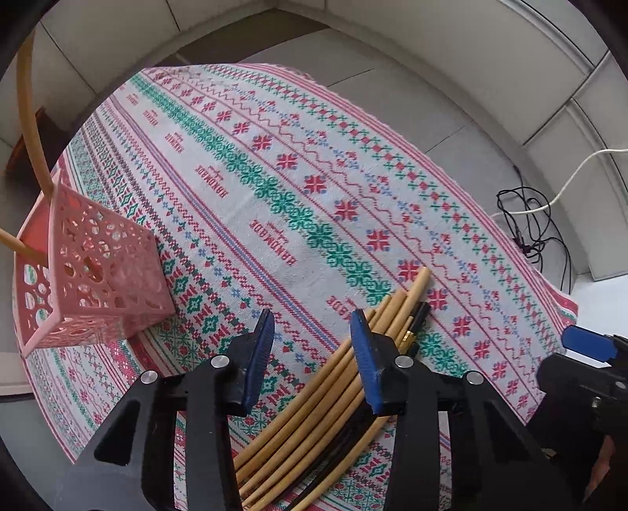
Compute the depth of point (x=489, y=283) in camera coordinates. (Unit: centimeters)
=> It's 14.6 cm away.
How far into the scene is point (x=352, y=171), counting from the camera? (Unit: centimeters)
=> Maybe 16.6 cm.
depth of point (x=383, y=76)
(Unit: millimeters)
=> It's roughly 522 mm from the lens.
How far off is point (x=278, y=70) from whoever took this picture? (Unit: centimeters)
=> Close to 19.8 cm.
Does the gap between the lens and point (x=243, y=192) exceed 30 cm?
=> no
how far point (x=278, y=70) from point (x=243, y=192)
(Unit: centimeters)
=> Looks like 15.4 cm.
